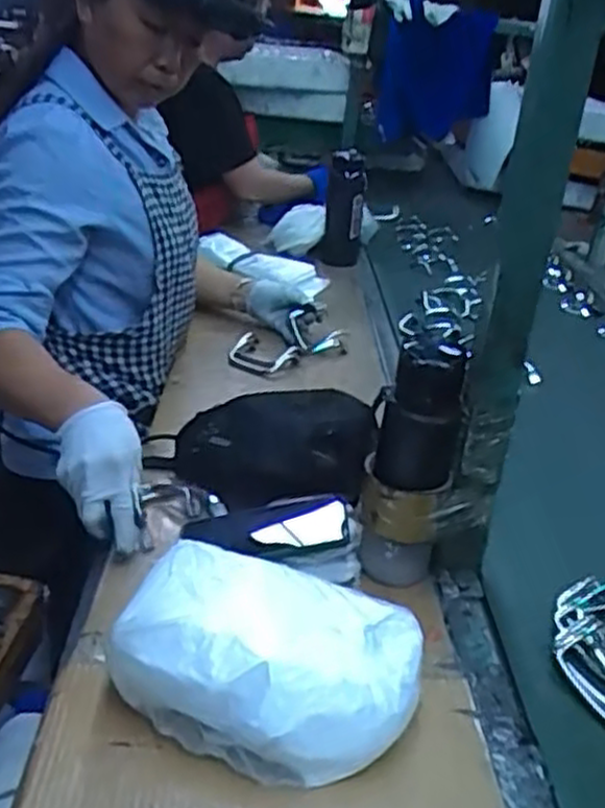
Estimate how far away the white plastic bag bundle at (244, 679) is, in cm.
58.4
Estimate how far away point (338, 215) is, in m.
1.619
